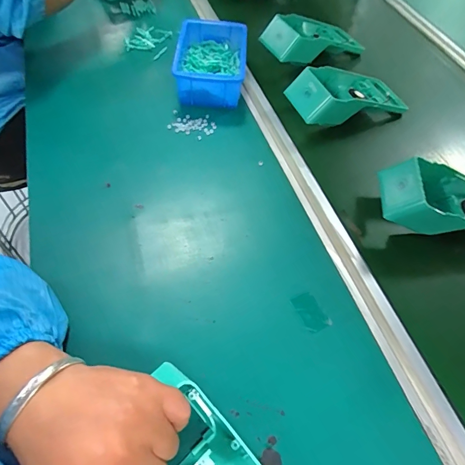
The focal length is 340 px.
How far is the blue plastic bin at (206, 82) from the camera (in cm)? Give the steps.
Opposite edges: (208, 20), (208, 107)
Actual span ≈ 13.0 cm
Span in pixels = 107 - 20 = 87 px
Distance = focal length · actual span / span in pixels = 340 · 13.0 / 87 = 50.8 cm
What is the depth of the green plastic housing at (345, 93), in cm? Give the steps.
Opposite edges: (285, 96), (399, 97)
Actual span ≈ 17.0 cm
Span in pixels = √((399 - 285)² + (97 - 96)²) = 114 px
Distance = focal length · actual span / span in pixels = 340 · 17.0 / 114 = 50.7 cm
